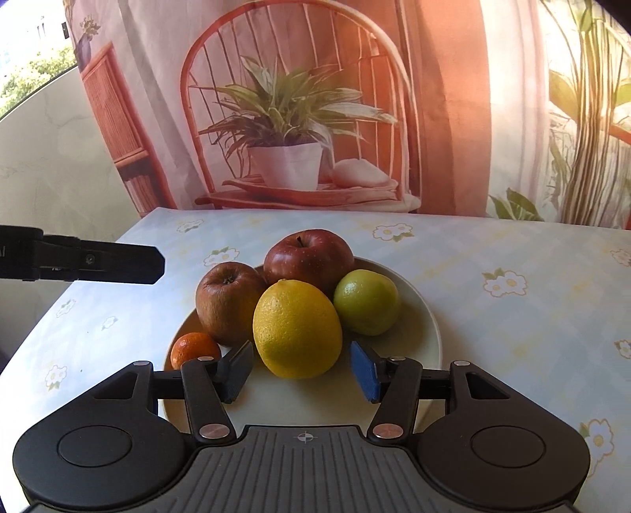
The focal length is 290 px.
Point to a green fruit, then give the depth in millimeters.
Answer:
(367, 301), 184 millimeters

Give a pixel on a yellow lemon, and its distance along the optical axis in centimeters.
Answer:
(298, 328), 16.1 centimeters

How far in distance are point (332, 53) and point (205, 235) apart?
0.313m

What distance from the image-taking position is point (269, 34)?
0.318 m

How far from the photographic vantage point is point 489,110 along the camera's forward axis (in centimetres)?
29.0

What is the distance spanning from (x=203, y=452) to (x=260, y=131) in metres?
0.485

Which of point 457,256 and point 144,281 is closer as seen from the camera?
point 144,281

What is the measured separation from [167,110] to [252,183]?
0.237 metres

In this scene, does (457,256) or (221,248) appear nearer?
(457,256)

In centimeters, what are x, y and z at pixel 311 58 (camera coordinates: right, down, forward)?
(1.3, -30.0, 32.8)

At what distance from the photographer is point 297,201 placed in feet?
1.658

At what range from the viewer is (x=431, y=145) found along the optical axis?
36.1 cm

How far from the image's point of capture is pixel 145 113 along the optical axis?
48.8 centimetres

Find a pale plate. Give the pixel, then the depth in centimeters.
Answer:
[428, 336], 17.4 centimeters

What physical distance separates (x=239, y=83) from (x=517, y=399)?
1.647ft

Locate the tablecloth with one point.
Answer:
(512, 328)

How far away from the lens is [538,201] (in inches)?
13.18

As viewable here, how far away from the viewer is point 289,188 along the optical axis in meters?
0.498

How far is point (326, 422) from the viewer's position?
0.537 ft

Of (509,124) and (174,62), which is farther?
(174,62)

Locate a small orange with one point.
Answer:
(193, 351)

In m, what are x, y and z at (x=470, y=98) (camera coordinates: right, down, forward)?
(0.222, -0.233, 0.291)
